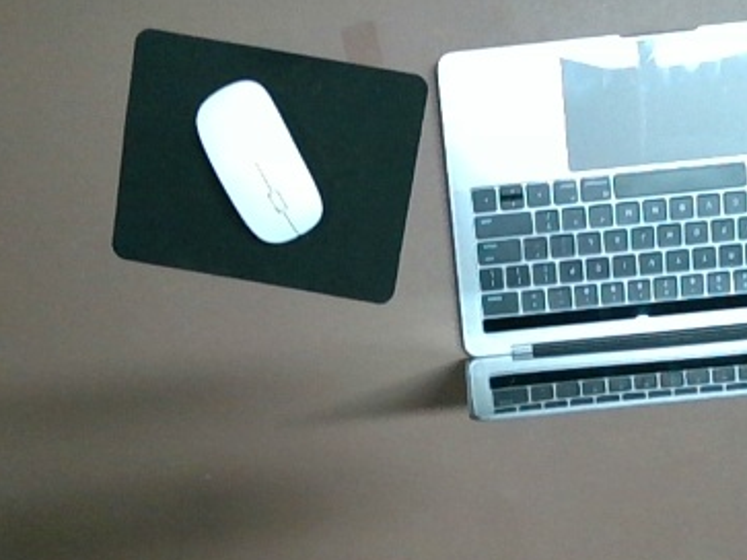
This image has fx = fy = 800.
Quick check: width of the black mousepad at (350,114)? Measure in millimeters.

204 mm.

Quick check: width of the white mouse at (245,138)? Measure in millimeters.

57 mm.

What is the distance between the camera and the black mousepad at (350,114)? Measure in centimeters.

55.4 cm.

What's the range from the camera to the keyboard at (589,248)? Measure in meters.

0.559 m.

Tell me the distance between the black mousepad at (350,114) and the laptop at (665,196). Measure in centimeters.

22.6 cm.

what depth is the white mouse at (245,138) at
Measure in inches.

21.1 in.

